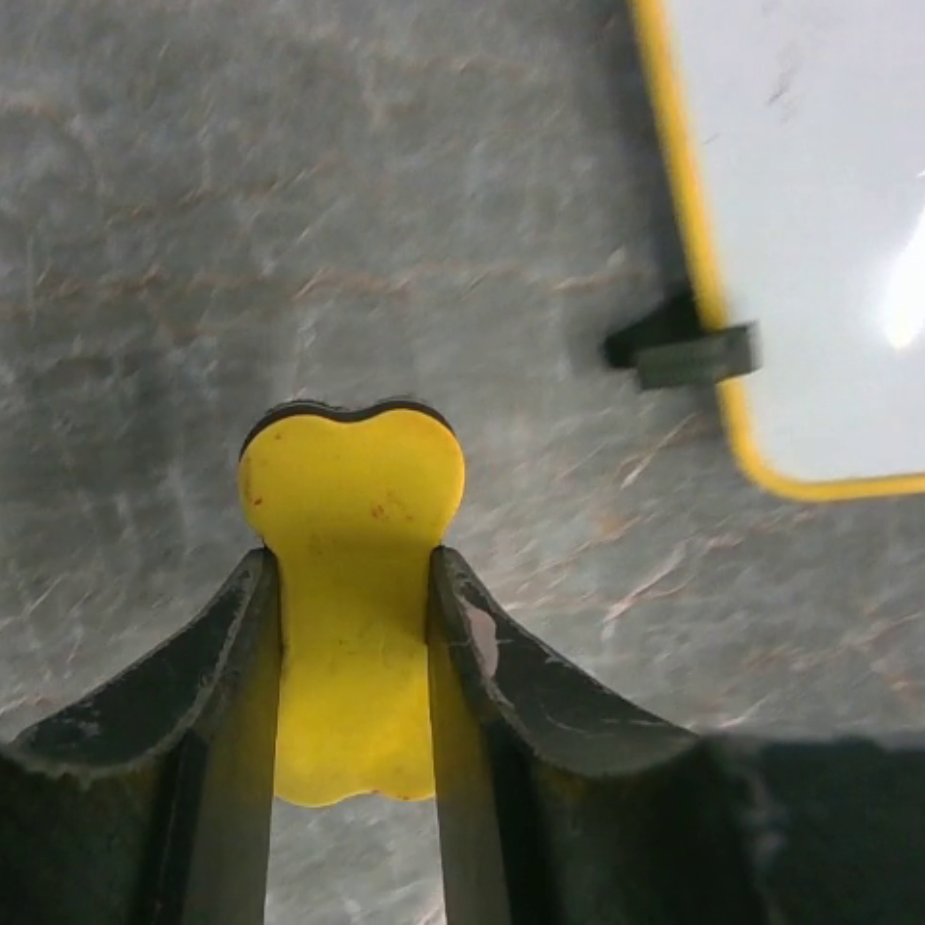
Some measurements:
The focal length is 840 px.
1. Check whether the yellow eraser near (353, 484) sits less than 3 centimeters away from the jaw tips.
yes
